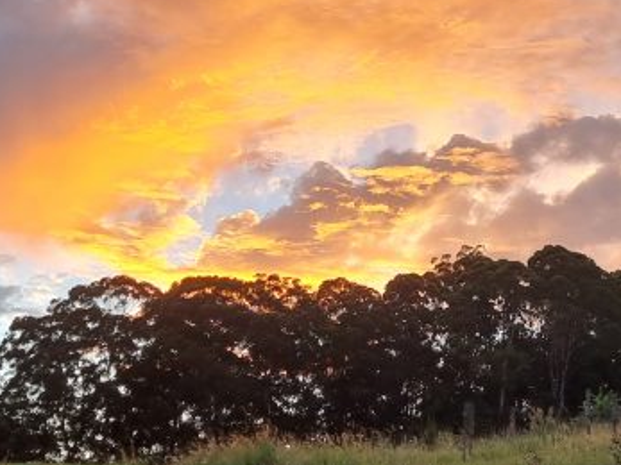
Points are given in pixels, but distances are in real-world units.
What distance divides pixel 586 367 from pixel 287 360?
53.1 feet

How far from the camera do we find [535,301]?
165ft

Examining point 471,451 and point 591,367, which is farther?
point 591,367

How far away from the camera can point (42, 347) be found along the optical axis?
49991mm

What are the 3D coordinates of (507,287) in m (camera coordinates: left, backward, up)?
(-10.82, -50.62, -3.01)

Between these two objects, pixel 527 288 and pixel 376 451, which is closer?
pixel 376 451

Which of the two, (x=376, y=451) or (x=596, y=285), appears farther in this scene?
(x=596, y=285)

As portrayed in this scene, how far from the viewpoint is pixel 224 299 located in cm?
5099

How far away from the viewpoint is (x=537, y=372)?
50.0 meters

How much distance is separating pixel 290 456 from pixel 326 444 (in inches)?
77.5

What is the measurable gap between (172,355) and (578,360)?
21218 mm

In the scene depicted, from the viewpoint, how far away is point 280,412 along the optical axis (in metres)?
50.1

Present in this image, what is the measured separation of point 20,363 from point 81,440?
491 centimetres

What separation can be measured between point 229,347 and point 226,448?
3549cm

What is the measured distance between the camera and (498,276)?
50.9 meters

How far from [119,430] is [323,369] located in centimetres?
1078

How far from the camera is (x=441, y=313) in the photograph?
5191 cm

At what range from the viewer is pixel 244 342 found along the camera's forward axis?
50.5 metres

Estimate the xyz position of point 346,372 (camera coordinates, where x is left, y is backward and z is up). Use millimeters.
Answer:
(-2073, -51312, -7614)

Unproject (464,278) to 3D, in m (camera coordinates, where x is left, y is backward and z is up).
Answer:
(-8.80, -52.84, -2.61)

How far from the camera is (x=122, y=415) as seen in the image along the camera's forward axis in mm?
47967
